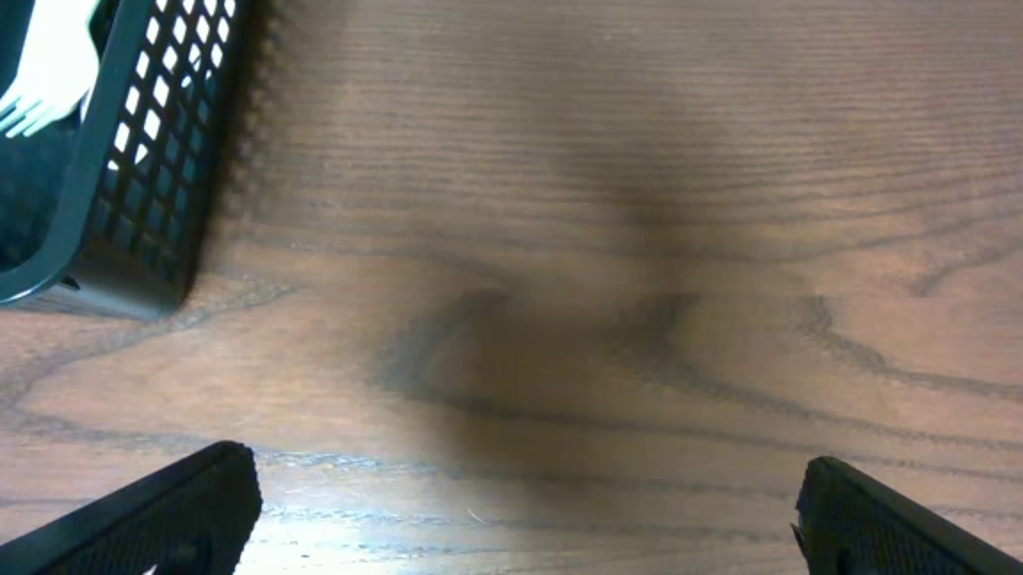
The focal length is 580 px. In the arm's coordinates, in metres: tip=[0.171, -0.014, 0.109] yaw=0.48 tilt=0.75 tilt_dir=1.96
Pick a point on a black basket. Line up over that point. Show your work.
Black basket: pixel (84, 194)
Where the gripper would land: (493, 485)
Offset right in the picture ≈ -0.111 m
Offset up in the picture ≈ 0.070 m
Picture right, in the arm's axes = (cos(yaw), sin(yaw)) = (cos(0.48), sin(0.48)) = (0.887, 0.462)
Picture up, in the arm's axes = (-sin(yaw), cos(yaw)) = (-0.462, 0.887)
Move = offset right * picture right + offset up * picture up = -0.111 * (0.887, 0.462) + 0.070 * (-0.462, 0.887) = (-0.131, 0.011) m
New position = tip + move = (0.171, -0.014) + (-0.131, 0.011) = (0.040, -0.003) m
Distance to move = sqrt((-0.131)^2 + 0.011^2) = 0.131 m
Lined up to begin with (within 0.02 m)? 0.131 >= 0.02, so no
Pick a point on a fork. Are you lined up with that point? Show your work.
Fork: pixel (56, 75)
Where the gripper would land: (493, 485)
Offset right in the picture ≈ -0.173 m
Offset up in the picture ≈ 0.145 m
Picture right, in the arm's axes = (cos(yaw), sin(yaw)) = (cos(0.48), sin(0.48)) = (0.887, 0.462)
Picture up, in the arm's axes = (-sin(yaw), cos(yaw)) = (-0.462, 0.887)
Move = offset right * picture right + offset up * picture up = -0.173 * (0.887, 0.462) + 0.145 * (-0.462, 0.887) = (-0.220, 0.049) m
New position = tip + move = (0.171, -0.014) + (-0.220, 0.049) = (-0.049, 0.035) m
Distance to move = sqrt((-0.220)^2 + 0.049^2) = 0.225 m
Lined up (within 0.02 m)? 0.225 >= 0.02, so no
